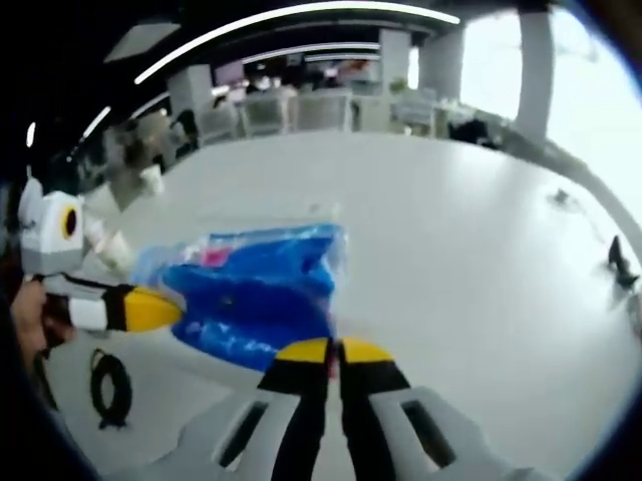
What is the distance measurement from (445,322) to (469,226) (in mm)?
196

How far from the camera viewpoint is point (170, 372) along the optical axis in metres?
0.154

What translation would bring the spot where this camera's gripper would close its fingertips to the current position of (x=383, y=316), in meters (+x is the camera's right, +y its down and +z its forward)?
(0.044, 0.019, 0.082)

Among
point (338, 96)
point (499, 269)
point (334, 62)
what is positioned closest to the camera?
point (499, 269)

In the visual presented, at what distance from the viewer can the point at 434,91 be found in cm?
204.3

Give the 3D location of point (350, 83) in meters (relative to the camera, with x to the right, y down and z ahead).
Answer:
(0.503, -4.019, 4.193)

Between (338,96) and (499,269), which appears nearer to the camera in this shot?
(499,269)

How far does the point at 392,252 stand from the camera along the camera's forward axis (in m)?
0.276

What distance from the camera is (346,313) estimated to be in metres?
0.215

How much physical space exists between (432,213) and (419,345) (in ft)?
0.773

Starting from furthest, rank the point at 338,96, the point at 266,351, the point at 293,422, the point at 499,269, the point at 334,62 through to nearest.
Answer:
the point at 334,62
the point at 338,96
the point at 499,269
the point at 266,351
the point at 293,422

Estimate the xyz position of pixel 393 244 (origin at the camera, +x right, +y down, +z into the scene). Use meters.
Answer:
(0.088, -0.001, 0.287)

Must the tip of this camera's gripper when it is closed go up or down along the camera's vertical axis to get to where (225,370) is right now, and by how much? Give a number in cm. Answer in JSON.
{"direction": "down", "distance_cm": 7.0}

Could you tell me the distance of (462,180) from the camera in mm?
433

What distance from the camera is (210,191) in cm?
45.2

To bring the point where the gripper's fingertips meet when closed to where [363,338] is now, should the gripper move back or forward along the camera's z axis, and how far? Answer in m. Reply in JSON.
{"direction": "forward", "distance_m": 0.066}

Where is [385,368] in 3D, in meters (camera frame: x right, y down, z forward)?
(0.022, 0.050, 0.074)

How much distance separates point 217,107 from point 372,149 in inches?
102.58

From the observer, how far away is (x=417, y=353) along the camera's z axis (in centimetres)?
17.4

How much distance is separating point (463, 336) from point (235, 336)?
21.6cm

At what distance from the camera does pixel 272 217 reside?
1.139 feet

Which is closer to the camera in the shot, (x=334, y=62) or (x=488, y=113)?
(x=488, y=113)

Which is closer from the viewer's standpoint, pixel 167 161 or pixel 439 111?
pixel 439 111

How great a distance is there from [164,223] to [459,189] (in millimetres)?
664

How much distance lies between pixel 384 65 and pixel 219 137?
4256 millimetres

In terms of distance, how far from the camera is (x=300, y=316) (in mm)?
122

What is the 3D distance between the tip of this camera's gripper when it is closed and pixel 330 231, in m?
0.070
